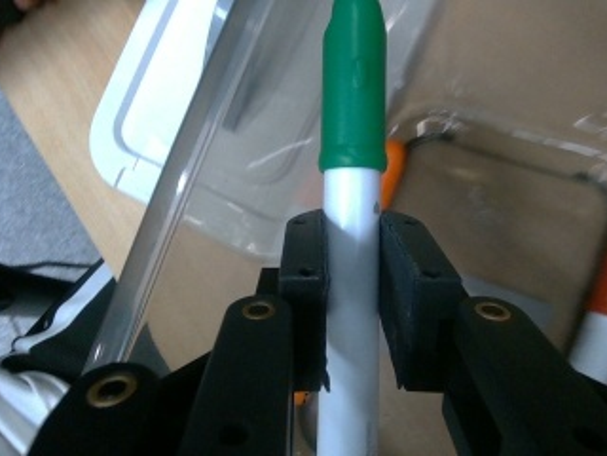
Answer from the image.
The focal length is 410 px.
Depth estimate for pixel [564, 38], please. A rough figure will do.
About 20 centimeters
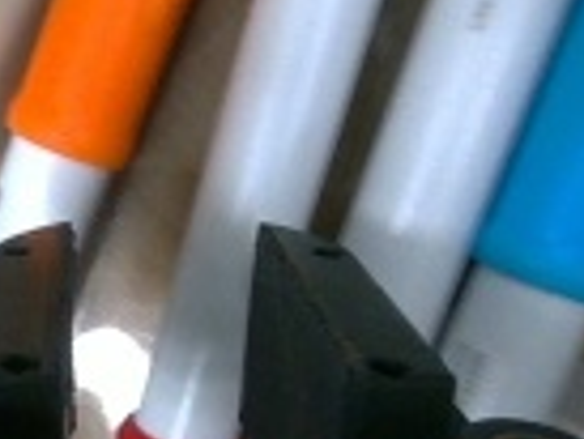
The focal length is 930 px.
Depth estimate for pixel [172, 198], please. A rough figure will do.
About 14 centimeters
